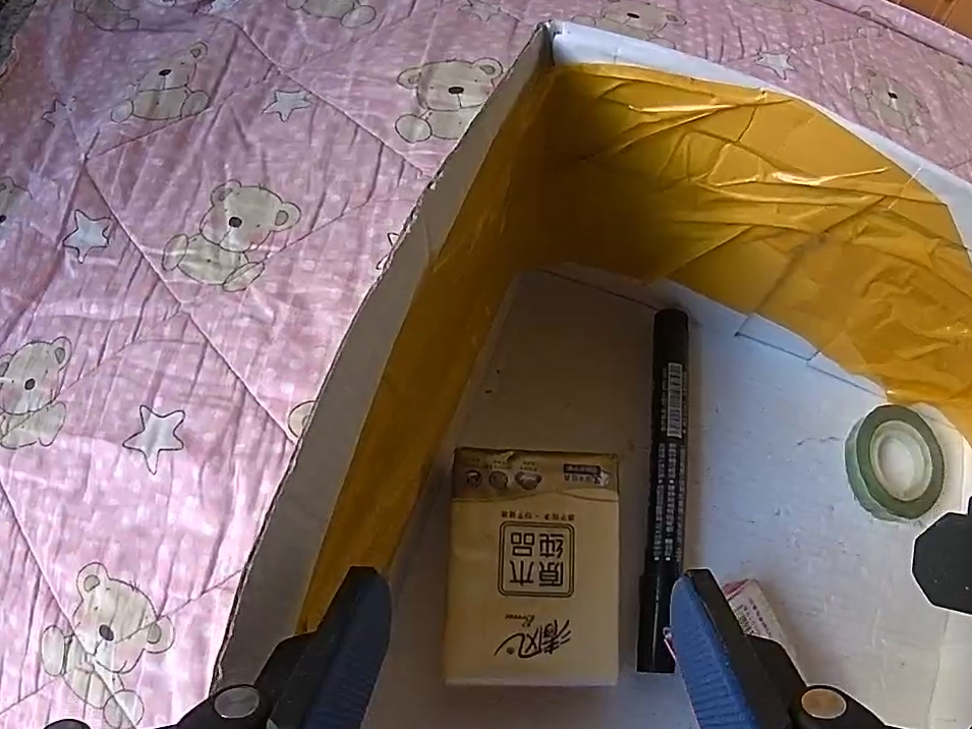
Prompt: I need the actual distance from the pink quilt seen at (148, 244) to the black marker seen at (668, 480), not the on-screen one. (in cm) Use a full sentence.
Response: As the crow flies, the pink quilt seen at (148, 244) to the black marker seen at (668, 480) is 25.1 cm.

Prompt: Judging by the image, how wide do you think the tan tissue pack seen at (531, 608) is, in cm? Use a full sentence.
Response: A grasp on the tan tissue pack seen at (531, 608) requires a jaw opening of about 5.2 cm.

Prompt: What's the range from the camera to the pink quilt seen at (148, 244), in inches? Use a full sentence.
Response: In camera coordinates, the pink quilt seen at (148, 244) has a depth of 9.7 in.

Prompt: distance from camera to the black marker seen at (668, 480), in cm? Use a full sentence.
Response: The camera sees the black marker seen at (668, 480) at a depth of 21.1 cm.

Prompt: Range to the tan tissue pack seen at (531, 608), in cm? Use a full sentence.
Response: The tan tissue pack seen at (531, 608) appears at a camera distance of 18.1 cm.

